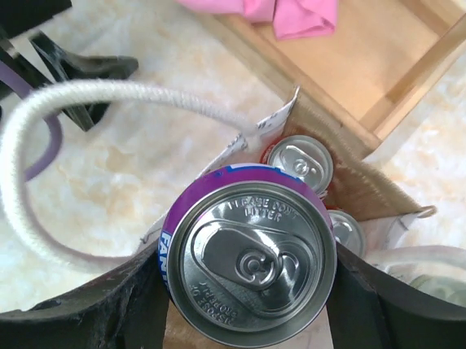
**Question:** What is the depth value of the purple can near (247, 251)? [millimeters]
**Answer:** 100 mm

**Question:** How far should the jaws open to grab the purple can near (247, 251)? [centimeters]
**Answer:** 5.8 cm

